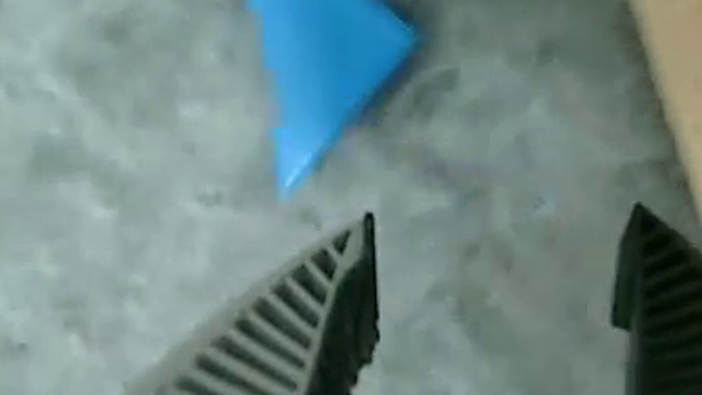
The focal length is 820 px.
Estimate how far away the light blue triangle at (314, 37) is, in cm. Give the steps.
True size: about 2.4 cm
Endpoints: (261, 47), (409, 22)
Size in pixels = sqrt((409 - 261)^2 + (47 - 22)^2) = 150 px
Depth = focal length * true size / size in pixels = 820 * 2.4 / 150 = 13.1 cm
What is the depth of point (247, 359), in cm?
9.4
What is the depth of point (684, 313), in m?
0.102
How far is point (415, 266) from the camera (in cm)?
15.1
